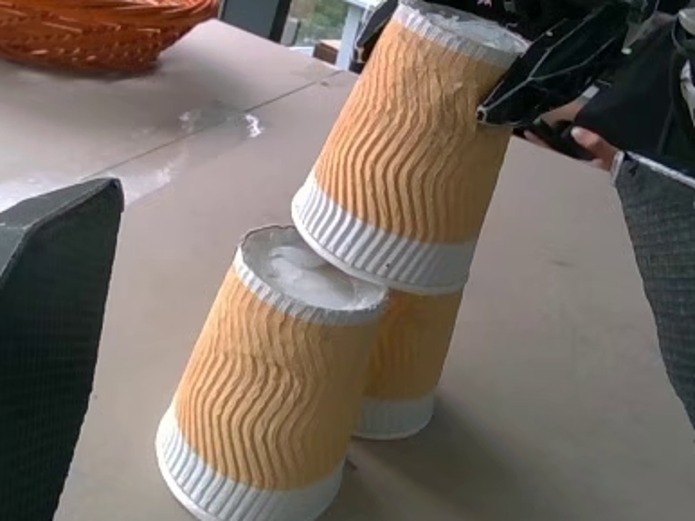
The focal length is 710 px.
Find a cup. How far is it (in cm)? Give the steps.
Location: (254, 435)
Edge pixels: (192, 351), (355, 423)
Size in the image = √((355 - 192)² + (423 - 351)²) = 178 px
True size ≈ 5.9 cm
Depth = focal length · true size / size in the image = 710 · 5.9 / 178 = 23.5 cm
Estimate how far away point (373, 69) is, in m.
0.236
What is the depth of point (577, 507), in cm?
27.8
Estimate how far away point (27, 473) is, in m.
0.070
